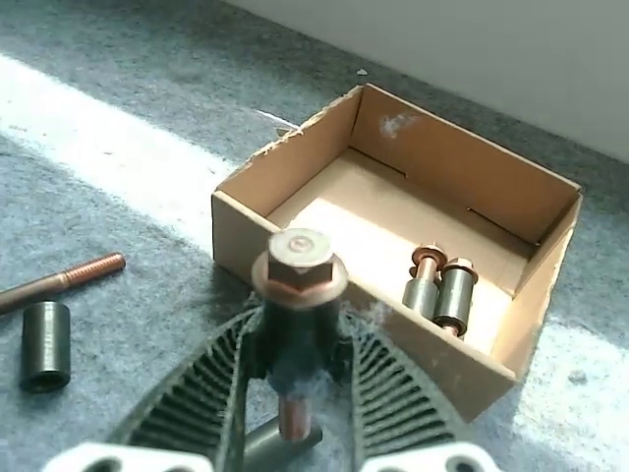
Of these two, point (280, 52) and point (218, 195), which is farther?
point (280, 52)

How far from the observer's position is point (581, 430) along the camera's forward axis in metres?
0.217

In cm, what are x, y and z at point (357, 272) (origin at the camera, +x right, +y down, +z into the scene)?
(1.8, 2.1, 25.7)

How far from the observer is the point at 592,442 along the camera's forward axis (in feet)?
0.702

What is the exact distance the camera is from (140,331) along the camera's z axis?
21.1 centimetres

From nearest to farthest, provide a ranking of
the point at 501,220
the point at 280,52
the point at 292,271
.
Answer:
the point at 292,271 → the point at 501,220 → the point at 280,52

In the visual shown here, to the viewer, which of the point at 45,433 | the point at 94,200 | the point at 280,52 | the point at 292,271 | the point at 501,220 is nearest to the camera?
the point at 292,271

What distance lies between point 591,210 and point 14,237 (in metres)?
0.385

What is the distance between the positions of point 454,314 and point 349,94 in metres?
0.159

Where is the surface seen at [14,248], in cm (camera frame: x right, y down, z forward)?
(-16.0, 0.6, 22.9)

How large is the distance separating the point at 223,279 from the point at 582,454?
0.642 feet

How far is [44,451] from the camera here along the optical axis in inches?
6.71

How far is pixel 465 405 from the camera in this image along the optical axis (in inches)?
7.71

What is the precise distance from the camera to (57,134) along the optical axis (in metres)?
0.293

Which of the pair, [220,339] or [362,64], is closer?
[220,339]

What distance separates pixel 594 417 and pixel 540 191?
131 millimetres

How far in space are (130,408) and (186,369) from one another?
0.115 m

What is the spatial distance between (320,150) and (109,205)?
13.4 cm

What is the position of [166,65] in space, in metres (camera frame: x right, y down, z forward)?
(-0.135, -0.144, 0.376)

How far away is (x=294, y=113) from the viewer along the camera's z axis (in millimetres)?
361

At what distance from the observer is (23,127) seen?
0.293 meters

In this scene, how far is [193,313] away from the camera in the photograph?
0.223m

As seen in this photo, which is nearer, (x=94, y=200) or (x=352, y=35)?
(x=94, y=200)
